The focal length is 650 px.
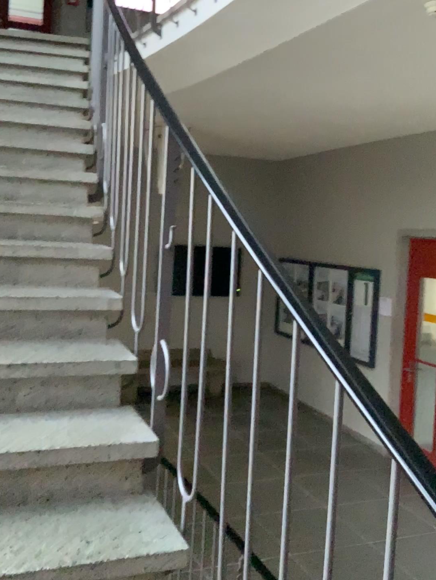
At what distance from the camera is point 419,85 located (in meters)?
4.26

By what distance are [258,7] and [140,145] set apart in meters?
1.59

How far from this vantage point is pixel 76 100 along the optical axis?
13.6ft

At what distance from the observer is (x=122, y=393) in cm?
216

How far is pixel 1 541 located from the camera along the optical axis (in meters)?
1.56

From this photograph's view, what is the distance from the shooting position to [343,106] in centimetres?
491

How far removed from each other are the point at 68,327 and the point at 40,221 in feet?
2.34

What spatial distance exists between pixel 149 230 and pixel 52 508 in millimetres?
914

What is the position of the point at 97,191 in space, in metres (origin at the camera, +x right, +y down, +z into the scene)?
(-0.62, -0.51, 3.32)

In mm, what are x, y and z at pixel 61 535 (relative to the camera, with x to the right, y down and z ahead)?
(-375, 589, 1596)

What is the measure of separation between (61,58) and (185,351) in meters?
3.66

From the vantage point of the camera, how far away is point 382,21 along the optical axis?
3.16m

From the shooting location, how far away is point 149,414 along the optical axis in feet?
6.63

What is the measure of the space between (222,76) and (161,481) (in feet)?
10.7

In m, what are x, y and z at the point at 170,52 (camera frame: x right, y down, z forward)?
(-0.32, -1.64, 4.36)

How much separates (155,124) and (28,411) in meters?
1.03

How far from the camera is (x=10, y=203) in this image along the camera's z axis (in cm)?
289

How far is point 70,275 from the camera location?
8.22 feet
